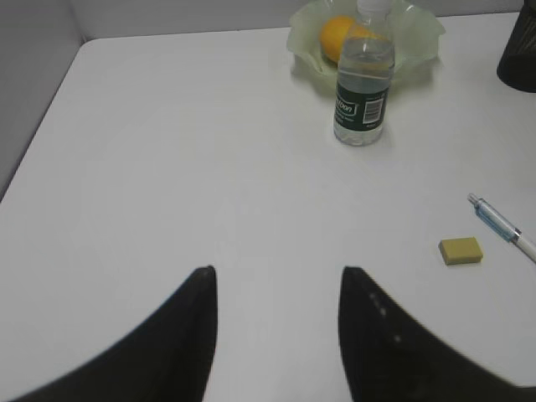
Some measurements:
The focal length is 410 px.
In image coordinates where y increases downward, which object has the smaller y value: the bottle at [362, 93] or the eraser?
the bottle
To keep a tool well away from the eraser, on which side of the bottle at [362, 93] should it wait, left or right in the image?
left
To widen the gap between the eraser and the bottle at [362, 93] by moving only the eraser, should it be shoved left or right in the image?
right
